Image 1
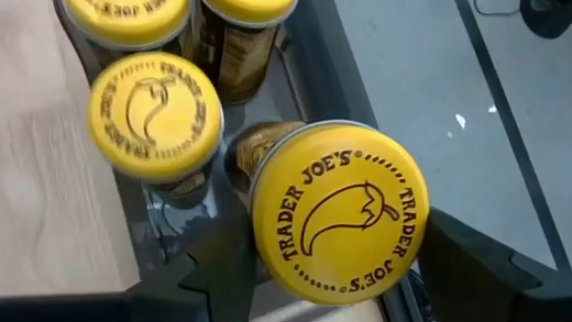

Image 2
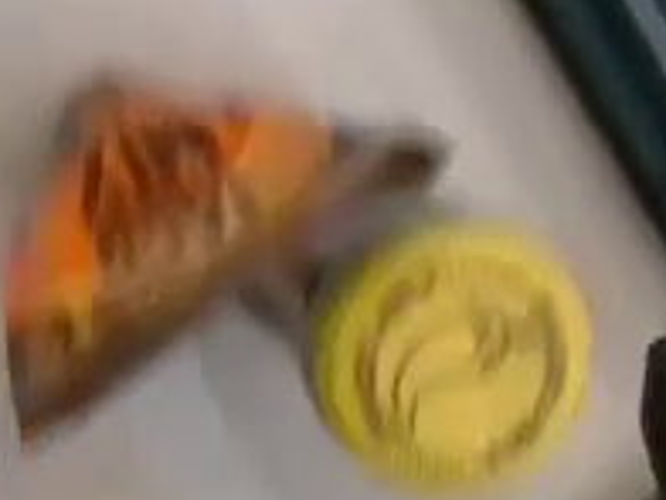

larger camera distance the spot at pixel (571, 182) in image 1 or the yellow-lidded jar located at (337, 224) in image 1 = The spot at pixel (571, 182) in image 1.
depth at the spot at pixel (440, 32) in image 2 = 0.296 m.
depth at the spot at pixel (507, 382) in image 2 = 0.196 m.
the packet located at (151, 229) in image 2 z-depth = 0.207 m.
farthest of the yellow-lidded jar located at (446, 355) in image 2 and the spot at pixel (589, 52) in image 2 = The spot at pixel (589, 52) in image 2.
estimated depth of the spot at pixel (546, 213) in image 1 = 1.294 m.
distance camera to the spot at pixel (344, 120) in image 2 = 0.293 m.
